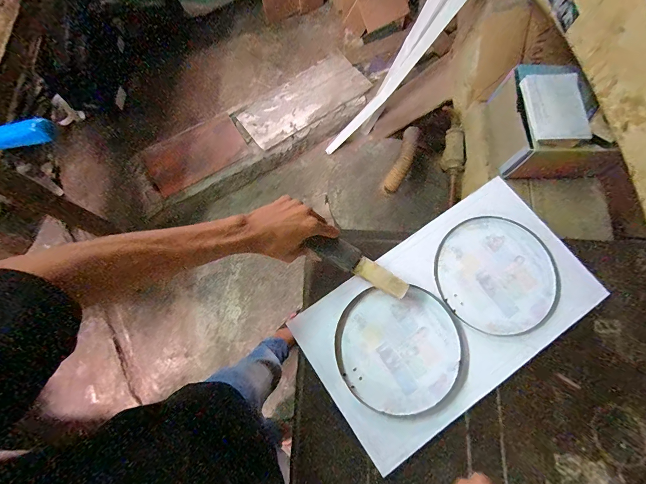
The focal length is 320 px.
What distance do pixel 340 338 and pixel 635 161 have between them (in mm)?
473

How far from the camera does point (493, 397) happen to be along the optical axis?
599 millimetres

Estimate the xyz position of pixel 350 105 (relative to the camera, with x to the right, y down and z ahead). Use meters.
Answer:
(0.124, -0.625, 1.450)

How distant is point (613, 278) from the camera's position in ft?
1.744

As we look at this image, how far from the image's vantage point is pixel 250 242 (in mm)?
408

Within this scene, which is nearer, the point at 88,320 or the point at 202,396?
the point at 202,396

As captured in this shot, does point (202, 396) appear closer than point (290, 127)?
Yes

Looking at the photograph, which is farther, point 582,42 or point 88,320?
point 88,320

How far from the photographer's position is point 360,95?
1.449 m

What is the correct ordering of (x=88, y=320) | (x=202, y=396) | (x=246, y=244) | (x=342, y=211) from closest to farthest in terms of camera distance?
(x=246, y=244) → (x=202, y=396) → (x=342, y=211) → (x=88, y=320)

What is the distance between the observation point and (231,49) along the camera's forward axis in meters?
1.730

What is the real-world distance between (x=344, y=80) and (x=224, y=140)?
2.015 feet

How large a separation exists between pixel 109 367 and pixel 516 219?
1496 millimetres

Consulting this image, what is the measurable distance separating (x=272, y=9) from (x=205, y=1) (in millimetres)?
334

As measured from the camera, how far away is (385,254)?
546 mm

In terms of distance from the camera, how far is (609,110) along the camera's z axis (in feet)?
1.486

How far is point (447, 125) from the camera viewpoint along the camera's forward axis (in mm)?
1007

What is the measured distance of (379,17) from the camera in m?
1.691

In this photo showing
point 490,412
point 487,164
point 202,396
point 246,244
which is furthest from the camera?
point 487,164

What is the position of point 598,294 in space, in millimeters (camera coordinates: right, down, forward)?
(456, 87, 523)

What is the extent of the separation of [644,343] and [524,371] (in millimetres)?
180

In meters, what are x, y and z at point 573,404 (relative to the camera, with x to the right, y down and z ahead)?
(0.398, 0.259, 0.502)

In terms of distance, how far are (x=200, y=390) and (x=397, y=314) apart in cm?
33.4
